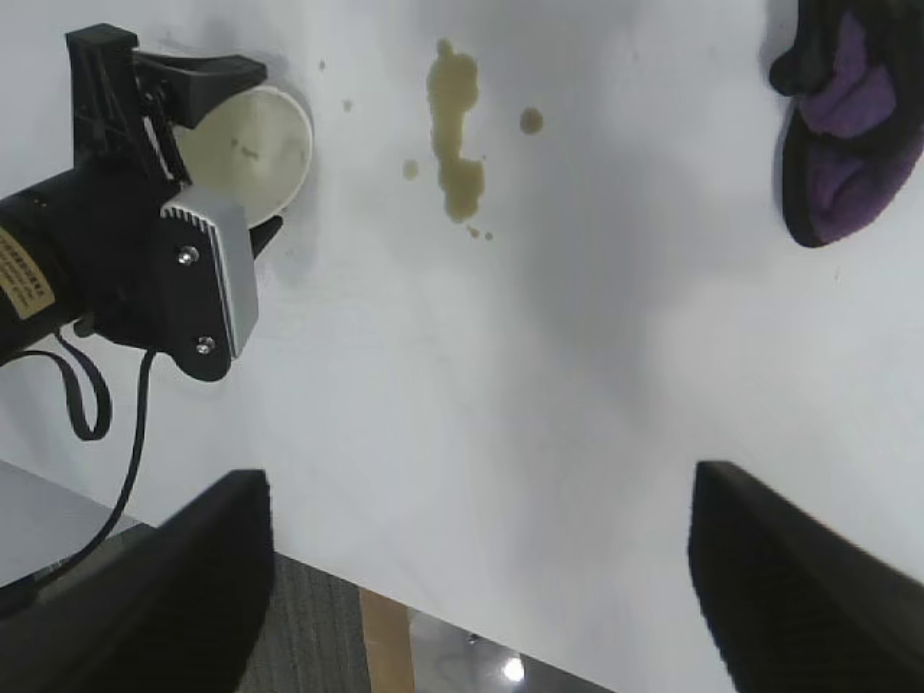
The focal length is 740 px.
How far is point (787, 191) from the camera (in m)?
0.267
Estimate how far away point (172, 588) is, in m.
0.087
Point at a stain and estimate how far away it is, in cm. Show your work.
Position in the image: (454, 72)
Edge pixels: (449, 42), (462, 222)
Span in the image = √((462 - 449)² + (222 - 42)²) = 180 px
True span ≈ 8.5 cm
Depth = focal length × true span / span in the image = 740 × 8.5 / 180 = 34.9 cm
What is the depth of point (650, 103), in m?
0.305
